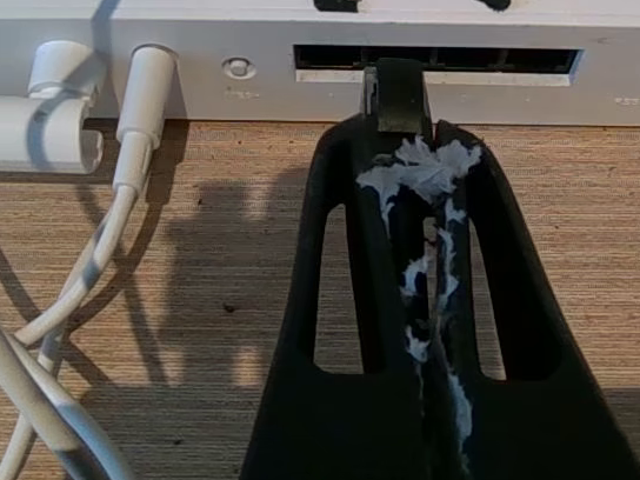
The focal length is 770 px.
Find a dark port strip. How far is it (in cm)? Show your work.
Position in the image: (498, 64)
Edge pixels: (294, 57), (578, 62)
Span in pixels = √((578 - 294)² + (62 - 57)²) = 284 px
Real span ≈ 5.6 cm
Distance from the camera = focal length · real span / span in pixels = 770 · 5.6 / 284 = 15.2 cm
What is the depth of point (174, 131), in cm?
16.9
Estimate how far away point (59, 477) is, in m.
0.13
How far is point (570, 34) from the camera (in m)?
0.14
